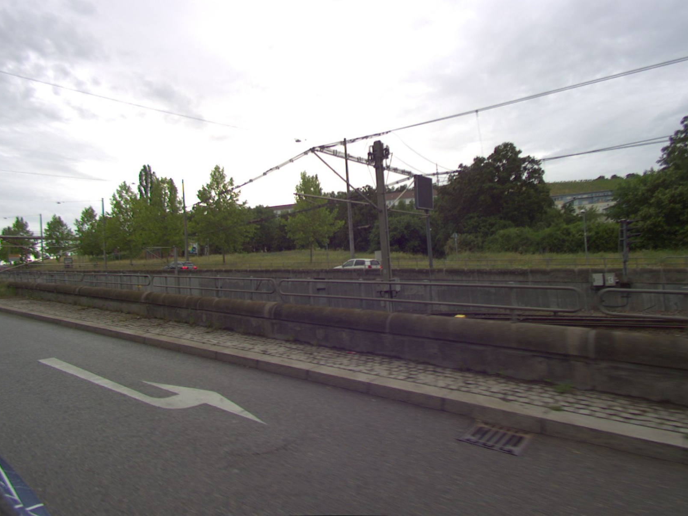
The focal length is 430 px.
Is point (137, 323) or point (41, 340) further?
point (137, 323)

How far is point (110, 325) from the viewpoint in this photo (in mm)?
9385

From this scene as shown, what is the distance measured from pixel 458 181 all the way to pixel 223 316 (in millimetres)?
46934

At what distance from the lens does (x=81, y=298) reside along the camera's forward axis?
13.6 metres

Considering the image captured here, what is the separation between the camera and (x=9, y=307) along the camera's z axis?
13.9 metres

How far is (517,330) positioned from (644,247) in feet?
97.3

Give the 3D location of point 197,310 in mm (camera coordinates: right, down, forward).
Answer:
(-3086, 1065, 9019)

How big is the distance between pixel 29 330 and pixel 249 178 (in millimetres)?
8713

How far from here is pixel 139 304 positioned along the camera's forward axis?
425 inches

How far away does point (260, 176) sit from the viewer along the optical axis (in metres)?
15.9

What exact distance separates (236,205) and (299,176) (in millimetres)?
14670

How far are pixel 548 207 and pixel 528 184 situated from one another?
11.6 feet

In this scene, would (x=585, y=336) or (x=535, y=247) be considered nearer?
(x=585, y=336)

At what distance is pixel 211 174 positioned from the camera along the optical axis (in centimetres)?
5462

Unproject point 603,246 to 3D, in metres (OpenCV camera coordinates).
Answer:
(23.08, -1.04, 38.35)

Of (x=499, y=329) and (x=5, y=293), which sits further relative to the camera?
(x=5, y=293)

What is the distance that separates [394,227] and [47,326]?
1916 inches

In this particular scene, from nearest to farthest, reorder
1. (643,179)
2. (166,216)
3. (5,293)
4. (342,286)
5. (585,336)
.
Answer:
(585,336) → (5,293) → (342,286) → (643,179) → (166,216)

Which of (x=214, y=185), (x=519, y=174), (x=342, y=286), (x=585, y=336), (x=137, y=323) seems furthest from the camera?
(x=214, y=185)

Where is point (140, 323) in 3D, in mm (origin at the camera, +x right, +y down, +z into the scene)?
(-4515, 1415, 9494)

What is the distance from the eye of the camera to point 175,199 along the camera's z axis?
64399 millimetres

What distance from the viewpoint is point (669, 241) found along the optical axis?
1394 inches

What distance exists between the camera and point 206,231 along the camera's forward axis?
5449 cm
